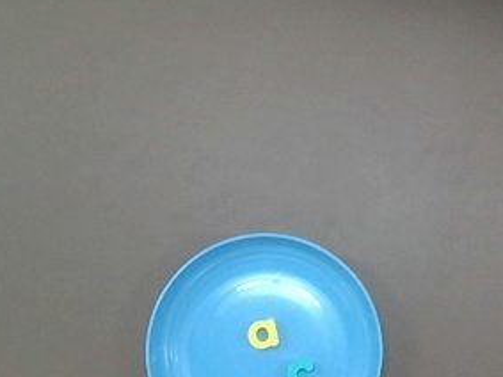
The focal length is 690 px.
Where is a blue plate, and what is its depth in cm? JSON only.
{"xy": [263, 335], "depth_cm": 59.3}
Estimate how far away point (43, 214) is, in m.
0.598
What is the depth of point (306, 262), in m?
0.593
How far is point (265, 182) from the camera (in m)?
0.608
